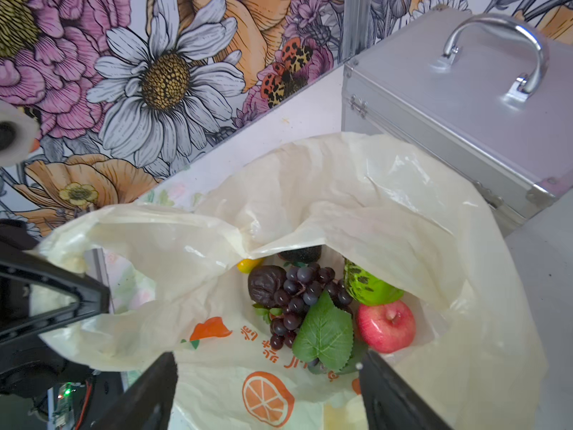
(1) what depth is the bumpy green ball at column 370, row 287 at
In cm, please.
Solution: Approx. 24.8 centimeters
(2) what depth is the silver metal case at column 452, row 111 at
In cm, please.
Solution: Approx. 26.2 centimeters
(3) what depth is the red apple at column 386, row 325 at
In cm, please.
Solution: Approx. 26.8 centimeters
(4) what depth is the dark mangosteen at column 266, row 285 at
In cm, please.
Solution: Approx. 31.4 centimeters
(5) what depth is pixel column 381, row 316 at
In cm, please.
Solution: Approx. 27.2 centimeters
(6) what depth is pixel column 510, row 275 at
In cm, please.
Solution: Approx. 15.0 centimeters
